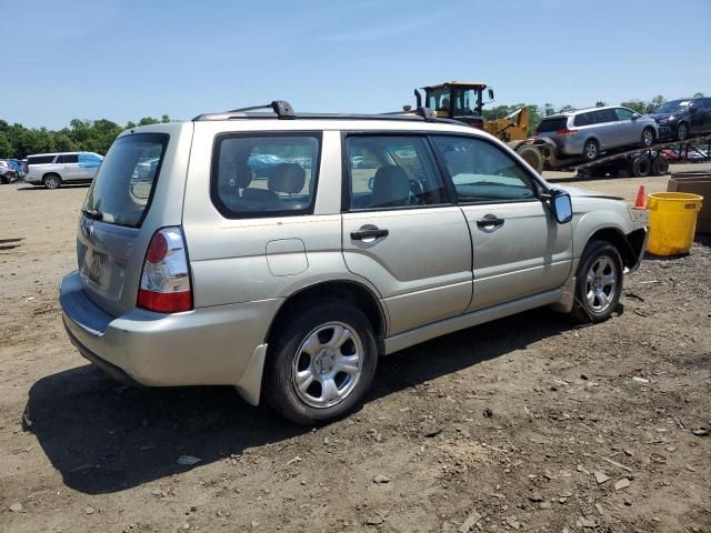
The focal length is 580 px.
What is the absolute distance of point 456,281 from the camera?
391cm

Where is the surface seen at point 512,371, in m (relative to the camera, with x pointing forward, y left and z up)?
(4.20, -1.14, -0.76)

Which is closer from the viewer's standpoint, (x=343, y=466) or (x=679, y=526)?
(x=679, y=526)

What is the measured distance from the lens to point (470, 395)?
12.5 feet

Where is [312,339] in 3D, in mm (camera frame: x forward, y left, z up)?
(3311, 244, -416)

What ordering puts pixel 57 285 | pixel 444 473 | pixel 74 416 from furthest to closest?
1. pixel 57 285
2. pixel 74 416
3. pixel 444 473

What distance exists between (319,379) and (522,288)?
1837 mm

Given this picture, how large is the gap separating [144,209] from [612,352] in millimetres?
3543

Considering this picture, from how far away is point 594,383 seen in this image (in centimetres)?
394

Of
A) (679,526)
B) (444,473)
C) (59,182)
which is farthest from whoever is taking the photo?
(59,182)

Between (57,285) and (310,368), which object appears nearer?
(310,368)

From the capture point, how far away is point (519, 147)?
18.9 m

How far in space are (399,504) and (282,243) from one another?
4.71 feet

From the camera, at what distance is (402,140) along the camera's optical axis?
3875mm

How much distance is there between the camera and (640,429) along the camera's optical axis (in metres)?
3.32

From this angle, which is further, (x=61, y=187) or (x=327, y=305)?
(x=61, y=187)

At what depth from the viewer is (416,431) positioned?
3383 millimetres

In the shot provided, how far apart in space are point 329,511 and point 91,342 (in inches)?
61.5

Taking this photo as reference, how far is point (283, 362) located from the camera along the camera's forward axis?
319 cm

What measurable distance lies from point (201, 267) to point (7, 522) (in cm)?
146

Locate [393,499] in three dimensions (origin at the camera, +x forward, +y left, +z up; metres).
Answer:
(2.76, -0.18, -1.11)

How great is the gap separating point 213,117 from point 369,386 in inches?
74.0

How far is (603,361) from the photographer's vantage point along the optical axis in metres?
4.31
